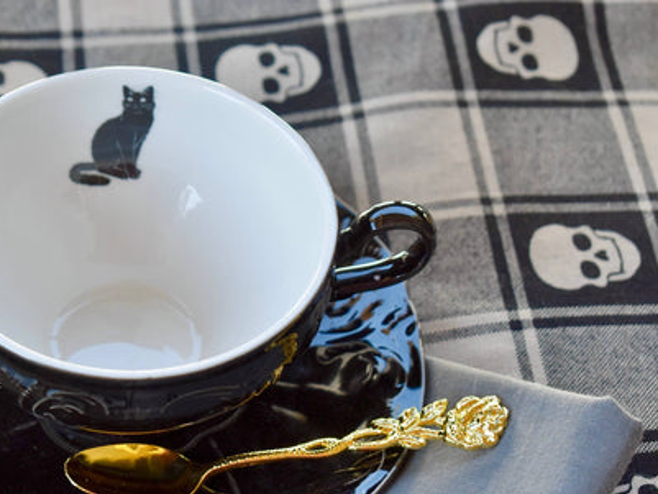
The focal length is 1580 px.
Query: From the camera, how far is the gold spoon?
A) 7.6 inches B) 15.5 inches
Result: B
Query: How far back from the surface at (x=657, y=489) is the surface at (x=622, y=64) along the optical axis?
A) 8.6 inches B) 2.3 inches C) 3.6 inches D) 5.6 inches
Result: C
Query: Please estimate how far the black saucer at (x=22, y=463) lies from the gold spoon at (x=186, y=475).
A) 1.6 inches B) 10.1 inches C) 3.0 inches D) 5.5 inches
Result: A
